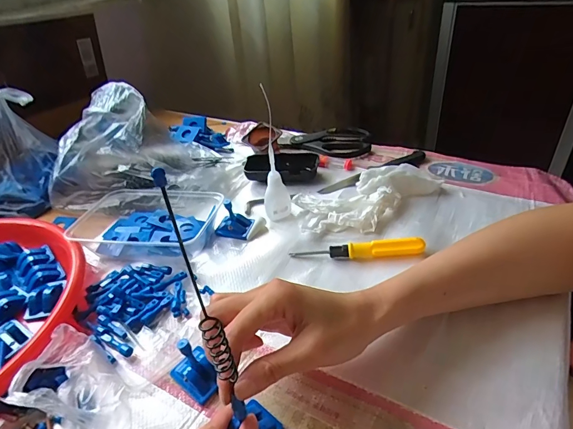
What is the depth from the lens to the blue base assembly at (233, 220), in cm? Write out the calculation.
Opposite edges: (230, 201), (218, 236)
Actual size across the line of sight ≈ 4.5 cm
Size in the image = √((230 - 218)² + (236 - 201)²) = 37 px
Focal length ≈ 380 px
Distance from the camera = focal length × actual size / size in the image = 380 × 4.5 / 37 = 46.2 cm
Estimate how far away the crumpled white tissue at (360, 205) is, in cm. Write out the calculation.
Opposite edges: (299, 227), (438, 178)
Actual size across the line of sight ≈ 18.6 cm
Size in the image = √((438 - 299)² + (227 - 178)²) = 147 px
Distance from the camera = focal length × actual size / size in the image = 380 × 18.6 / 147 = 48.1 cm
